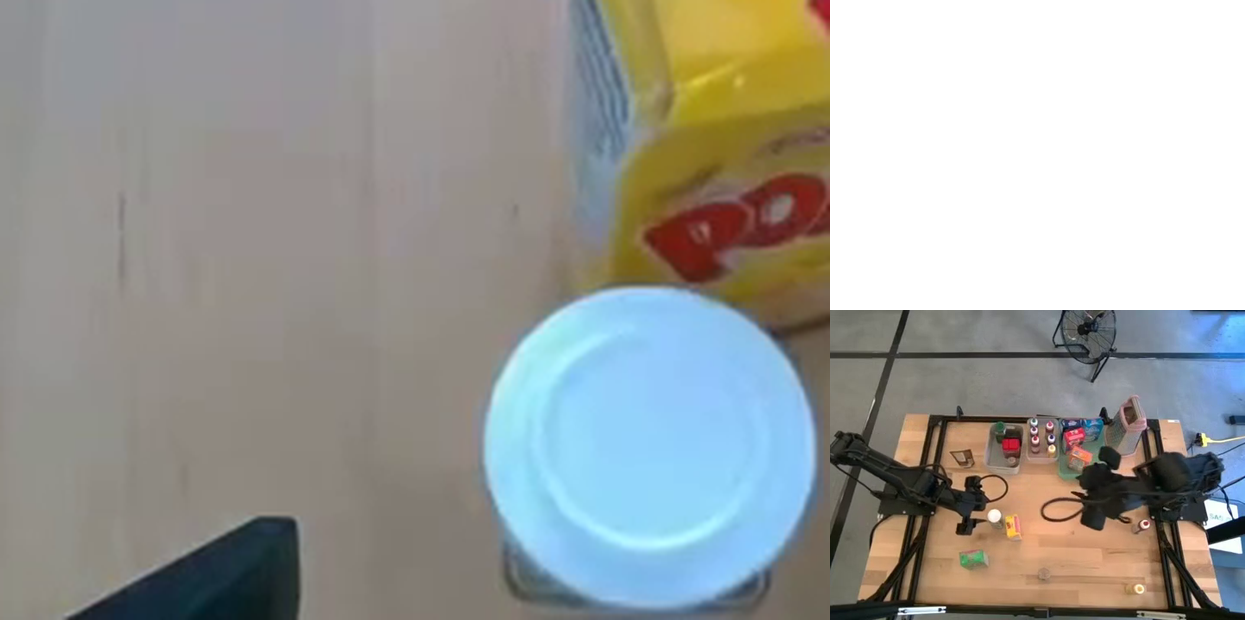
Input: Quick one: the white-capped seasoning jar at [653, 443] nearer the lens than the spot at pixel [460, 11]?
Output: Yes
Input: farther from camera: the spot at pixel [691, 481] than the spot at pixel [310, 73]?
Output: No
Input: What is the direct line distance between the spot at pixel [310, 73] and the white-capped seasoning jar at [653, 443]? (Unit: inches)
Output: 7.2
Input: Let me know the depth of the spot at pixel [242, 134]. (Unit: inches)
Output: 11.3
Input: How far is the spot at pixel [424, 417] located from the spot at pixel [691, 481]? (Unit: inches)
Output: 4.9
Input: the depth at the spot at pixel [90, 450]? (Unit: inches)
Output: 10.4
